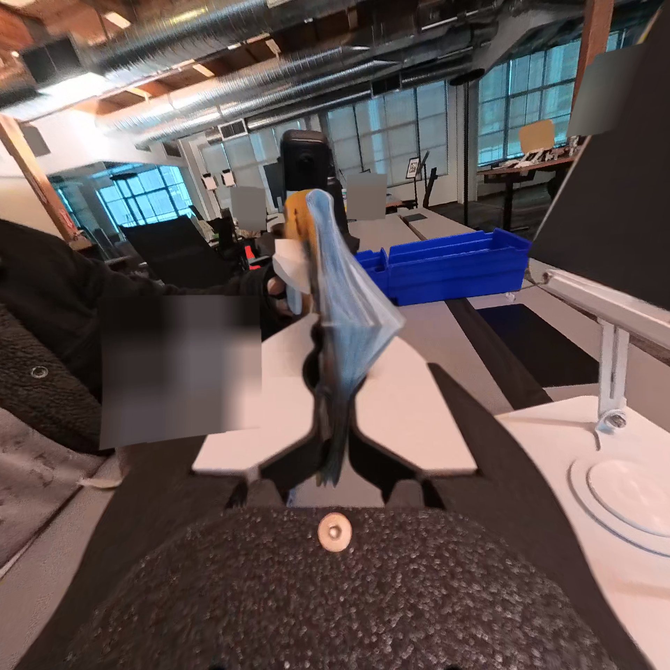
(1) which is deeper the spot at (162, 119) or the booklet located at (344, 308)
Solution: Of the spot at (162, 119) and the booklet located at (344, 308), the one farther from the camera is the spot at (162, 119).
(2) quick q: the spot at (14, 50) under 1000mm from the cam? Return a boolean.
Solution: False
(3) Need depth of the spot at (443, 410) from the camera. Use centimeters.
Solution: The depth of the spot at (443, 410) is 7.8cm.
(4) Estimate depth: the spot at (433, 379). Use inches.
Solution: The range from the camera to the spot at (433, 379) is 3.5in.
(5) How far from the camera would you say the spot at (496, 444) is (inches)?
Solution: The spot at (496, 444) has a depth from the camera of 2.7in.
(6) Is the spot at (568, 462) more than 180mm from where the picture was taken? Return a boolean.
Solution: True
